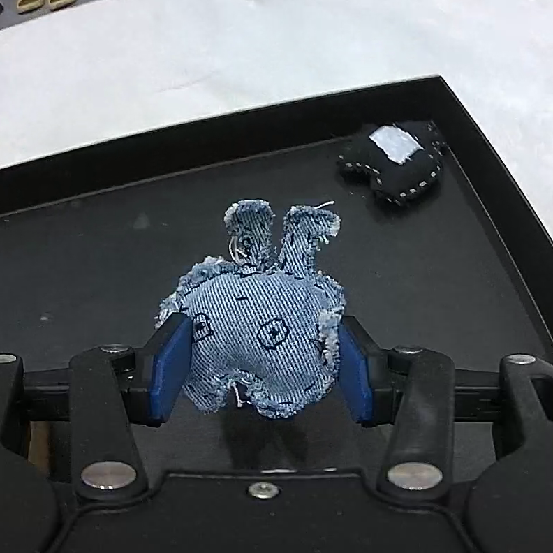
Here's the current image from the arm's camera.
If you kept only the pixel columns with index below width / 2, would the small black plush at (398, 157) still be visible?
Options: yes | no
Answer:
no
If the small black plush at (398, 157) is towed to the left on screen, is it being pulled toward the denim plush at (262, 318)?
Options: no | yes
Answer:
yes
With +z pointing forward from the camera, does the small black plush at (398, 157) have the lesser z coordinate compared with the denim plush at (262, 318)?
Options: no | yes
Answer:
no
